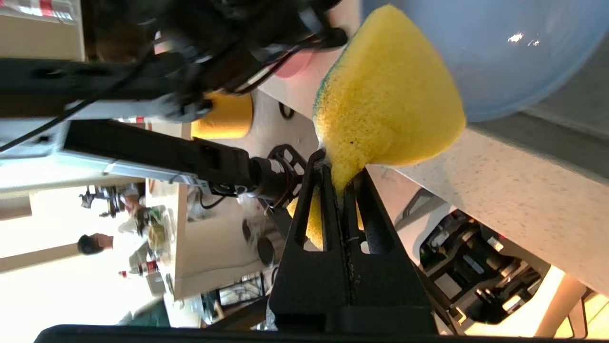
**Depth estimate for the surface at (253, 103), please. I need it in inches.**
Roughly 96 inches.

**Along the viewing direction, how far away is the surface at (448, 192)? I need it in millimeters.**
402 millimeters, roughly.

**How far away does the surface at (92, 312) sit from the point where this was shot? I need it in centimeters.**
Somewhere near 344 centimeters.

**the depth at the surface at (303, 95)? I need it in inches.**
Roughly 24 inches from the viewpoint.

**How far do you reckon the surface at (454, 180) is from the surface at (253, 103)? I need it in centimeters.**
It's about 221 centimeters.

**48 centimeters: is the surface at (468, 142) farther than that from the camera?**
no

